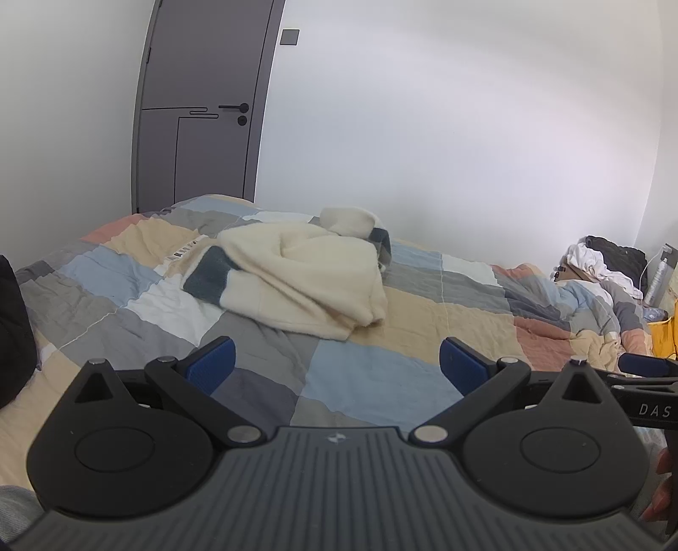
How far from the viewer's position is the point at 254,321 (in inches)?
22.43

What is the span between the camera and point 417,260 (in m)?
0.912

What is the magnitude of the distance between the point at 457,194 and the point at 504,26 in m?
0.921

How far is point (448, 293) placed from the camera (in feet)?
2.504

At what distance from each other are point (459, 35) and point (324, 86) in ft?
2.360

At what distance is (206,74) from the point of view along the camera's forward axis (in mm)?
1508

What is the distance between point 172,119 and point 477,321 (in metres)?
1.961

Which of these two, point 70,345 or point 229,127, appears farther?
point 229,127

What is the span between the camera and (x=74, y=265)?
1.980 ft

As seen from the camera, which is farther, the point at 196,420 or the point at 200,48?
the point at 200,48

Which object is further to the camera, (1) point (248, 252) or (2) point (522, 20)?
(2) point (522, 20)

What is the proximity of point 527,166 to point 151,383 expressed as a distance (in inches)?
64.99

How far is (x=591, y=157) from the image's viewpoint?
1196 mm

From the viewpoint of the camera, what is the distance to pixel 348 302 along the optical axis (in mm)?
600

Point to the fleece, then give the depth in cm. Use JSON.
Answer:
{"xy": [297, 280], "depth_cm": 61.0}

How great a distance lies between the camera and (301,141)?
1.539m

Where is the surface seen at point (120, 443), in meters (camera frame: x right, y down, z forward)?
(-0.046, 0.037, 0.048)

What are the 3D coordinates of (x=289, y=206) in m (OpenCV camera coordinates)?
(-0.268, -0.320, 1.686)
